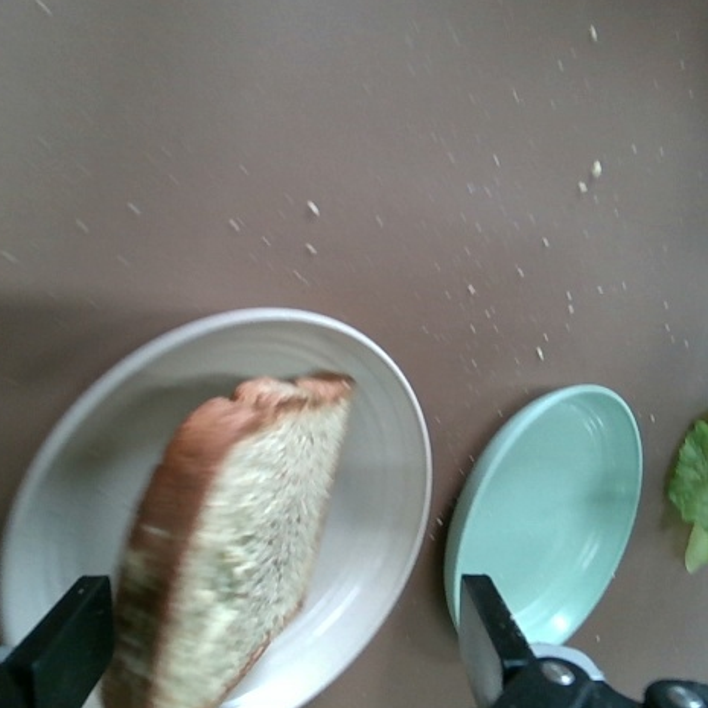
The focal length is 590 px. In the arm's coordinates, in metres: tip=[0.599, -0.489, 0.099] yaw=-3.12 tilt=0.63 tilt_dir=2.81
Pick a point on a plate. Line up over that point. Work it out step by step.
Plate: pixel (73, 506)
Spot straight below the gripper: (268, 568)
Error right in the picture ≈ -0.037 m
Error up in the picture ≈ -0.009 m (as if seen from straight overhead; perspective puts the point's pixel above the landing spot)
Picture right, in the arm's axes = (cos(yaw), sin(yaw)) = (cos(-3.12), sin(-3.12)) = (-1.000, -0.022)
Picture up, in the arm's axes = (-sin(yaw), cos(yaw)) = (0.022, -1.000)
Move = error right × picture right + error up × picture up = -0.037 × (-1.000, -0.022) + (-0.009) × (0.022, -1.000) = (0.037, 0.010) m
Target = tip + move = (0.599, -0.489) + (0.037, 0.010) = (0.636, -0.479) m
Length of the move = √(0.037² + 0.010²) = 0.038 m
Lined up before the move (within 0.02 m)? 0.038 ≥ 0.02, so no
